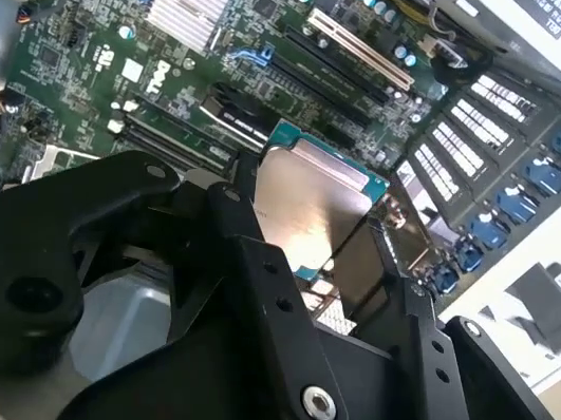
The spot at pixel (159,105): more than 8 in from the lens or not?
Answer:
yes
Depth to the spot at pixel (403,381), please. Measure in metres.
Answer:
The spot at pixel (403,381) is at a depth of 0.084 m.
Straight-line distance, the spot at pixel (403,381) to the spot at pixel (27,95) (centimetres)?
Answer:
Measured point to point, the spot at pixel (403,381) and the spot at pixel (27,95) are 34.0 cm apart.
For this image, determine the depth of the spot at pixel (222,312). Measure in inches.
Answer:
The estimated depth of the spot at pixel (222,312) from the camera is 3.3 in.
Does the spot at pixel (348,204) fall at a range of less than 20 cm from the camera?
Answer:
yes
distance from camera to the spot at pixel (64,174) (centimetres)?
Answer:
The range from the camera to the spot at pixel (64,174) is 8.9 cm.
